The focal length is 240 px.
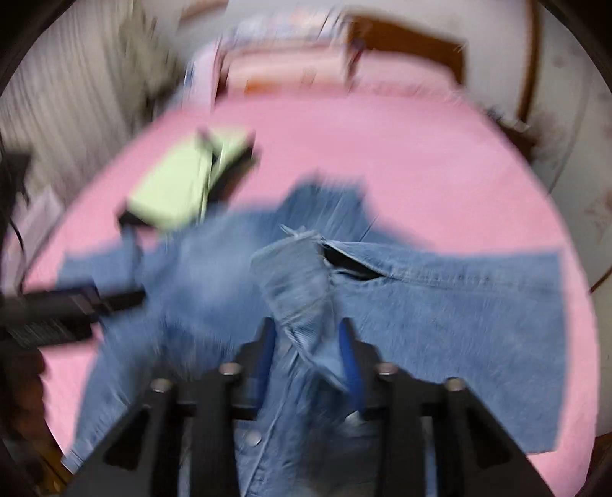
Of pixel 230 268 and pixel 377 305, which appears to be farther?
pixel 230 268

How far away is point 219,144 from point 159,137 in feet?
2.074

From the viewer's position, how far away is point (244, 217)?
367mm

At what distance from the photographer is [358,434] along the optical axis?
0.632ft

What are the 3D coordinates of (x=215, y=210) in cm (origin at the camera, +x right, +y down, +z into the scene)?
(-15.6, -9.1, 37.2)

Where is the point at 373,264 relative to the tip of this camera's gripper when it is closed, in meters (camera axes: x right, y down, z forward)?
(0.081, -0.036, 0.150)

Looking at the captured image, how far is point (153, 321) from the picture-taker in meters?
0.272

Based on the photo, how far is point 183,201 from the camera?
38.6 cm

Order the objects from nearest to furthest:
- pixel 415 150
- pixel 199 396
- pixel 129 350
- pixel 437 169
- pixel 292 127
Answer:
pixel 199 396 < pixel 129 350 < pixel 437 169 < pixel 415 150 < pixel 292 127

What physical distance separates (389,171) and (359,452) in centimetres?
49.4

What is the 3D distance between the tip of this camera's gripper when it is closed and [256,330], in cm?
16.3

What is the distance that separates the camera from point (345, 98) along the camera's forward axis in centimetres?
82.0

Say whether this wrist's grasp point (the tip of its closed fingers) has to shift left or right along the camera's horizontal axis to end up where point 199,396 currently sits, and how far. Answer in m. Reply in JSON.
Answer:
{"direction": "left", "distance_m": 0.037}

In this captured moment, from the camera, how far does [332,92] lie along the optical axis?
0.890 metres

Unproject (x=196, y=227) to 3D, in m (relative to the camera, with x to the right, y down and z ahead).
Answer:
(-0.185, -0.061, 0.359)

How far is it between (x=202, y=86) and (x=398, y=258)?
131.0 centimetres

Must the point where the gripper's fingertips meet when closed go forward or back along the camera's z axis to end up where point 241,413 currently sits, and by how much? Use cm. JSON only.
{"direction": "back", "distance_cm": 6.5}

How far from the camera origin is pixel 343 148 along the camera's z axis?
1.725 ft

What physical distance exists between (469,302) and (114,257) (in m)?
0.599

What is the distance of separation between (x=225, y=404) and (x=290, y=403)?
0.190m

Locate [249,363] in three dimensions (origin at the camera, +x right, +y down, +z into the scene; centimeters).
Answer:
(-2.2, 3.9, 8.5)

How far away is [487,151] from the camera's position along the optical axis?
20.83 inches

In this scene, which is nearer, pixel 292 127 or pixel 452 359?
pixel 452 359

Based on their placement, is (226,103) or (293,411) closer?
(293,411)

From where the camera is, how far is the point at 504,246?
0.314 meters

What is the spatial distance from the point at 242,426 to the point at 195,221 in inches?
12.55

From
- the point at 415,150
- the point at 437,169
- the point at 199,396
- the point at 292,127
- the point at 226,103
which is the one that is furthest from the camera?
the point at 226,103
